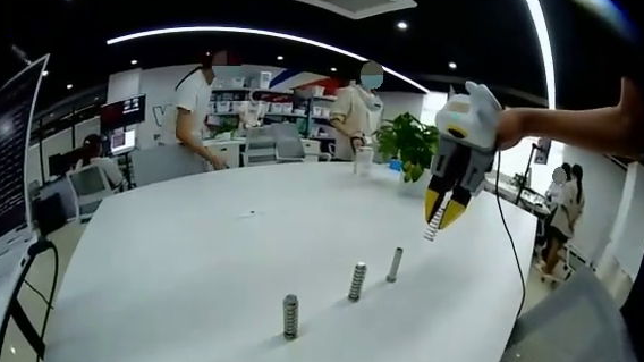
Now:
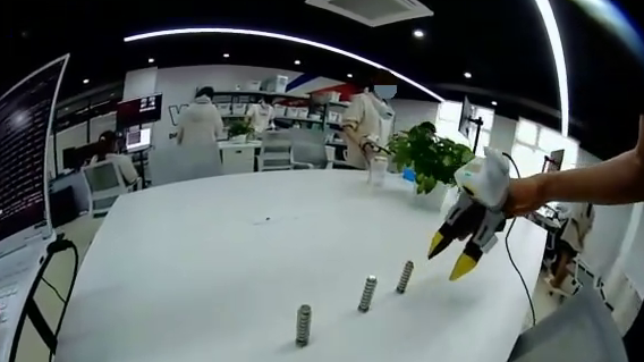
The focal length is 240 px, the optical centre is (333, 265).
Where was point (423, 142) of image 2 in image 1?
[409, 130]
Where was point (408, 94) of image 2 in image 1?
[393, 86]
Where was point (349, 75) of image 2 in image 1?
[333, 69]
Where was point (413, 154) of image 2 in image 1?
[399, 143]
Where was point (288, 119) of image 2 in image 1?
[276, 115]
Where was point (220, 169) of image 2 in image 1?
[205, 167]
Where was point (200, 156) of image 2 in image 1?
[184, 154]
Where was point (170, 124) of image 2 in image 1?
[155, 125]
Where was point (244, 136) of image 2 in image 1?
[228, 134]
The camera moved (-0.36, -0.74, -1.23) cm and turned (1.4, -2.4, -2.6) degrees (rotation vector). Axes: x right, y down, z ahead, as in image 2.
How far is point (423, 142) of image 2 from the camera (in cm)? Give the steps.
Match in image 1: (409, 130)
Lens distortion: too large to triangulate
Depth by eye ≈ 76.8 cm
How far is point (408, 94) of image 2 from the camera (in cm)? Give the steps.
Match in image 1: (393, 86)
Lens distortion: too large to triangulate
Depth by eye ≈ 517.7 cm
